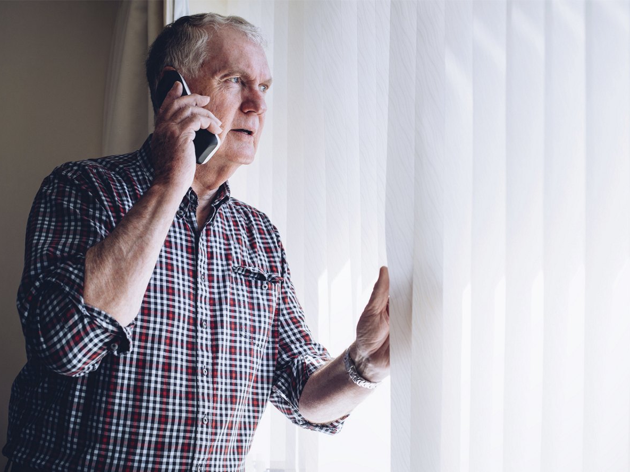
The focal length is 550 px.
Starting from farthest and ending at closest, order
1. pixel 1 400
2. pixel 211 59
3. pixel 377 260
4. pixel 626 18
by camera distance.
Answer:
pixel 1 400, pixel 211 59, pixel 377 260, pixel 626 18

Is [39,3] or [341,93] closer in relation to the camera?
[341,93]

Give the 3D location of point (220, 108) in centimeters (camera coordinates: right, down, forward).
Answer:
(-21, -29, 123)

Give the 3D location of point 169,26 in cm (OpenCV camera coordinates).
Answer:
(-35, -51, 134)

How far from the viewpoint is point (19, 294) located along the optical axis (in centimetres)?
97

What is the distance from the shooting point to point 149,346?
108cm

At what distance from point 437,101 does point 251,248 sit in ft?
2.11

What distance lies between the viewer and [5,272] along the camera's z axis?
2.02 m

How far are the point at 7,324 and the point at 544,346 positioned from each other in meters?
1.93

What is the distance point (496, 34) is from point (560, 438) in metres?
0.56

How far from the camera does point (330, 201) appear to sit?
1.14 m

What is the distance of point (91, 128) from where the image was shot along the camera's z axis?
2138 millimetres

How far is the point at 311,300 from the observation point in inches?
49.9

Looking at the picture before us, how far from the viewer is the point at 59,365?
93 centimetres

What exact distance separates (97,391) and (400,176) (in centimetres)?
70

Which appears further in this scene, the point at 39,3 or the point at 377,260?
the point at 39,3

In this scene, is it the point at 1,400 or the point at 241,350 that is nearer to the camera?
the point at 241,350

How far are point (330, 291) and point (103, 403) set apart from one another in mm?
502

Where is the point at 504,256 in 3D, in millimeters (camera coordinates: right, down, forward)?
(265, 29, 762)

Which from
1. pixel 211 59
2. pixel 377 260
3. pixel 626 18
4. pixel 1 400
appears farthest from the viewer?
pixel 1 400

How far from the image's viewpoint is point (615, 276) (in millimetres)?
658

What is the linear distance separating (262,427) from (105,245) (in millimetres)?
781

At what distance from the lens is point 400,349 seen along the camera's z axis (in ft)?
2.83
